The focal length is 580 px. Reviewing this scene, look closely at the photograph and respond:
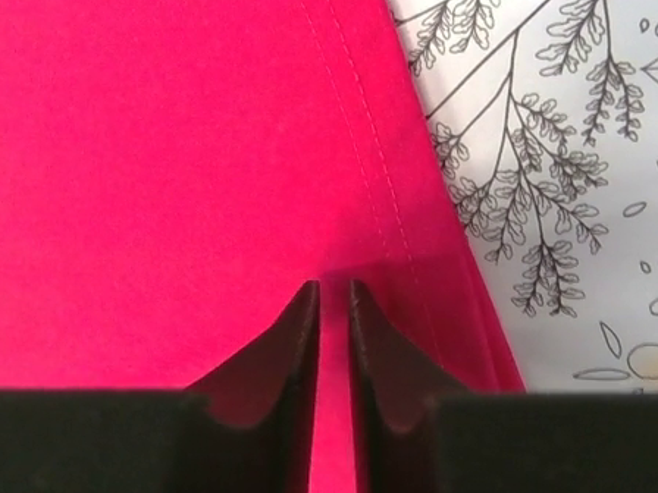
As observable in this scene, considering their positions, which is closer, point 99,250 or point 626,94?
point 626,94

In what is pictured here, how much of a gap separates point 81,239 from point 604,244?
6.21 inches

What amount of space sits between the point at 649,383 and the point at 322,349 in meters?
0.080

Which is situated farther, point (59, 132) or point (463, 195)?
point (59, 132)

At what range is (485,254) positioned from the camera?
0.134m

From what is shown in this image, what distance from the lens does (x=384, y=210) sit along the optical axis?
14.0 cm

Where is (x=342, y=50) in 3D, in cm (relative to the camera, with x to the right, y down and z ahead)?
(0.3, -4.6, 13.2)

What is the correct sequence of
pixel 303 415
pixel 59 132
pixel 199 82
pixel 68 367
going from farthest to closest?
pixel 68 367 > pixel 59 132 > pixel 199 82 > pixel 303 415

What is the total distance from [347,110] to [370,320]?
52mm

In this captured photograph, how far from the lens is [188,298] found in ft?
0.586

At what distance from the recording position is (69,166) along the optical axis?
7.27 inches

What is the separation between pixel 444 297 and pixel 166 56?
97 mm

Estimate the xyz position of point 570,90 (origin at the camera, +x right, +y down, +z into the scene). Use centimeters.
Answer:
(4.9, -3.2, 11.5)

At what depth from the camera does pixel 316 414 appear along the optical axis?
16.8cm

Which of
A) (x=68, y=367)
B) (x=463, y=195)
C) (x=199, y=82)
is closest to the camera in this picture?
(x=463, y=195)

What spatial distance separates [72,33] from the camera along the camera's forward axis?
16.8 centimetres

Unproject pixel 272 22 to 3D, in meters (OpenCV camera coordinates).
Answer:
(-0.014, -0.054, 0.137)

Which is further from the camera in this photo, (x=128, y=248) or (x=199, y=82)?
(x=128, y=248)

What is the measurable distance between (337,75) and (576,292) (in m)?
0.074

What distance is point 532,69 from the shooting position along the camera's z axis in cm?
11.7

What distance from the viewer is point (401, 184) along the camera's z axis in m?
0.136

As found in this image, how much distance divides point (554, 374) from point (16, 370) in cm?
20.4

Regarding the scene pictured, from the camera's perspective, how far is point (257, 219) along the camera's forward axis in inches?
6.21
